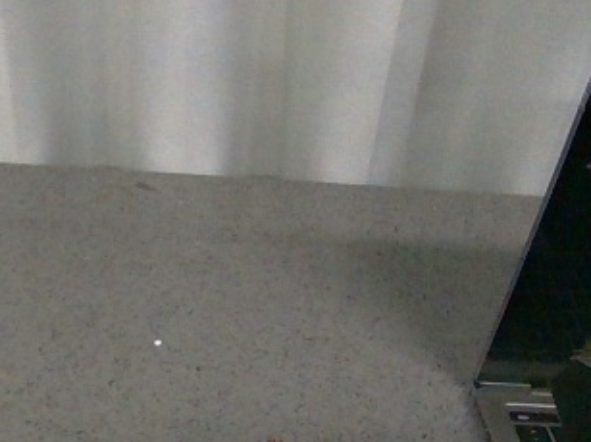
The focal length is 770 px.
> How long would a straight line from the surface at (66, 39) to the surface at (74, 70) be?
approximately 0.028 meters
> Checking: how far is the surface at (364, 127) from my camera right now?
approximately 0.624 meters
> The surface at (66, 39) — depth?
approximately 0.588 meters
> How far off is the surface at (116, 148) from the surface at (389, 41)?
approximately 0.241 meters
